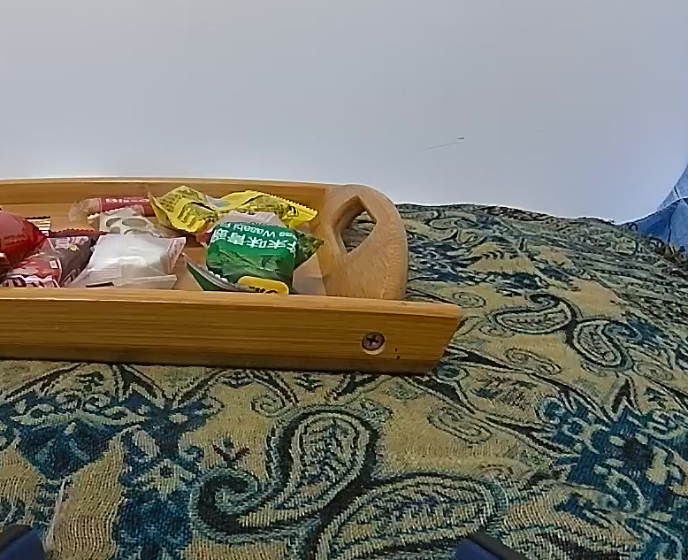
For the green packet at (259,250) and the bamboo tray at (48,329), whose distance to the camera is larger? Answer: The green packet.
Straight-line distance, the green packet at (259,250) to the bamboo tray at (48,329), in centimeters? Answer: 8.6cm.
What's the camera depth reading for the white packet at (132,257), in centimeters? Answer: 26.1cm.
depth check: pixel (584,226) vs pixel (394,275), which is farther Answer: Pixel (584,226).
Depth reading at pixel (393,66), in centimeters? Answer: 64.1cm.
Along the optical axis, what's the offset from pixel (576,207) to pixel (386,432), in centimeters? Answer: -50.7cm.
